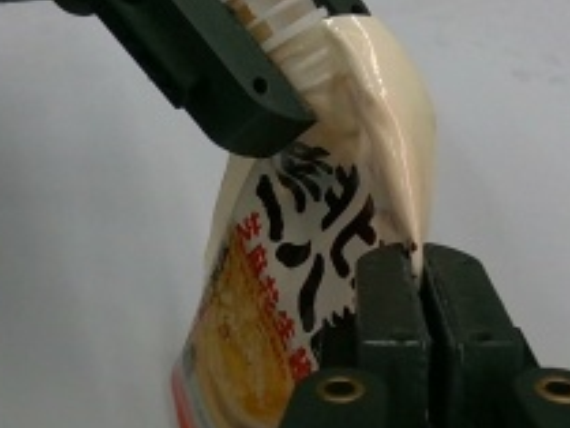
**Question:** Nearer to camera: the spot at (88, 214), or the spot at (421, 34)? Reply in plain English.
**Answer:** That's the spot at (88, 214).

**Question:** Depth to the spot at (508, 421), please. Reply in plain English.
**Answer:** Around 6.6 cm.

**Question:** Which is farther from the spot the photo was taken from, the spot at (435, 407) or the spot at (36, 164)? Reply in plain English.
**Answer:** It would be the spot at (36, 164).

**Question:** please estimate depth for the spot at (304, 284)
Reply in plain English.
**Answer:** It's 12.8 cm away.

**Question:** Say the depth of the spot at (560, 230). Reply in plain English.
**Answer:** It's about 28.3 cm away.

